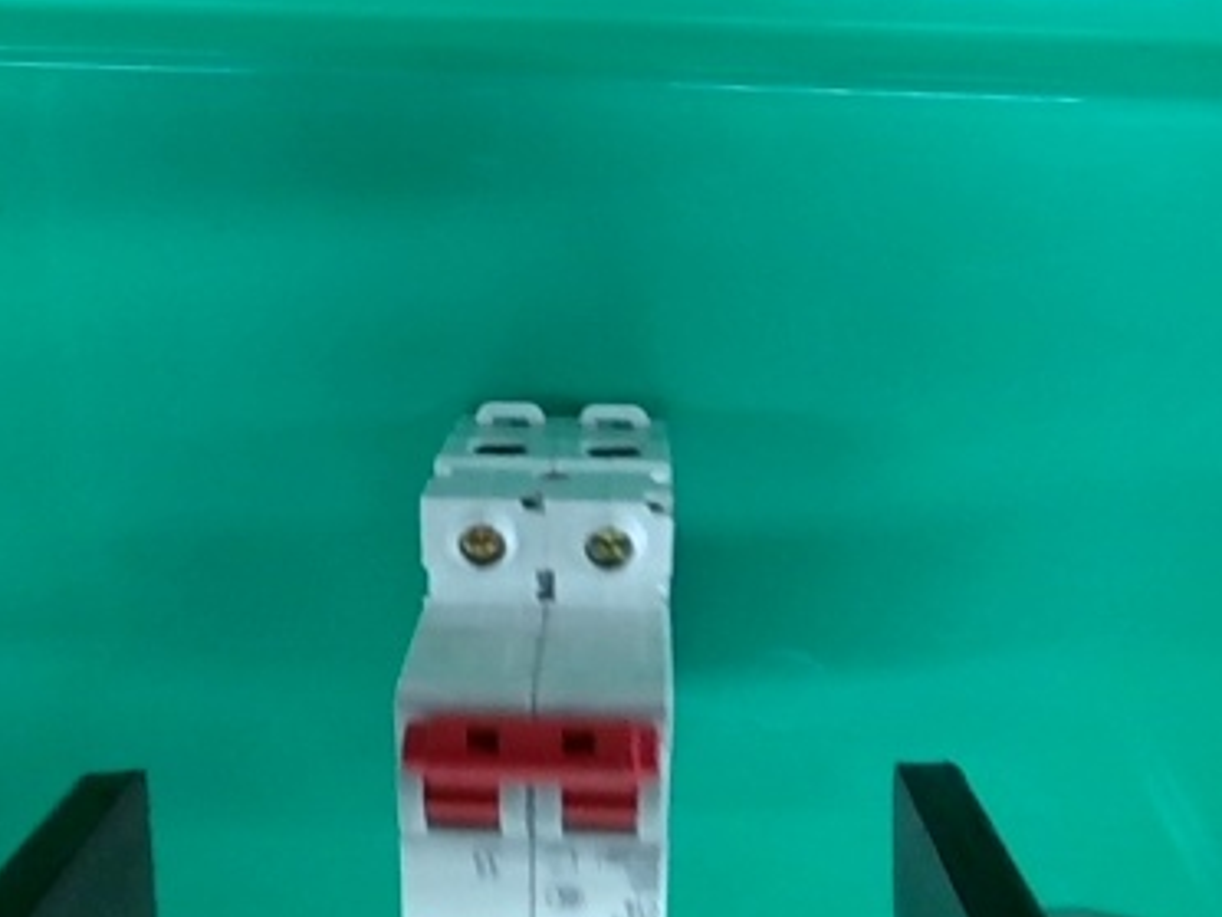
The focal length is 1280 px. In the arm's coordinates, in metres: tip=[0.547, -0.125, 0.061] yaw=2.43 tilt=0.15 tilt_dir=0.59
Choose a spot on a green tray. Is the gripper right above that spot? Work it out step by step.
Green tray: at (1128, 323)
Spot straight below the gripper: (522, 790)
Gap right in the image ~ 0.096 m
Gap up in the image ~ 0.045 m
Image right, in the arm's axes = (cos(yaw), sin(yaw)) = (cos(2.43), sin(2.43)) = (-0.757, 0.653)
Image up, in the arm's axes = (-sin(yaw), cos(yaw)) = (-0.653, -0.757)
Move = gap right * image right + gap up * image up = 0.096 * (-0.757, 0.653) + 0.045 * (-0.653, -0.757) = (-0.102, 0.029) m
Target = tip + move = (0.547, -0.125) + (-0.102, 0.029) = (0.445, -0.096) m
Distance to move = sqrt((-0.102)**2 + 0.029**2) = 0.106 m
Lined up (within 0.02 m)? 0.106 >= 0.02, so no
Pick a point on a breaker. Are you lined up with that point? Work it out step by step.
Breaker: at (537, 681)
Spot straight below the gripper: (522, 790)
Gap right in the image ~ 0.002 m
Gap up in the image ~ 0.012 m
Image right, in the arm's axes = (cos(yaw), sin(yaw)) = (cos(2.43), sin(2.43)) = (-0.757, 0.653)
Image up, in the arm's axes = (-sin(yaw), cos(yaw)) = (-0.653, -0.757)
Move = gap right * image right + gap up * image up = 0.002 * (-0.757, 0.653) + 0.012 * (-0.653, -0.757) = (-0.009, -0.008) m
Target = tip + move = (0.547, -0.125) + (-0.009, -0.008) = (0.538, -0.133) m
Distance to move = sqrt((-0.009)**2 + (-0.008)**2) = 0.012 m
Lined up (within 0.02 m)? 0.012 < 0.02, so yes
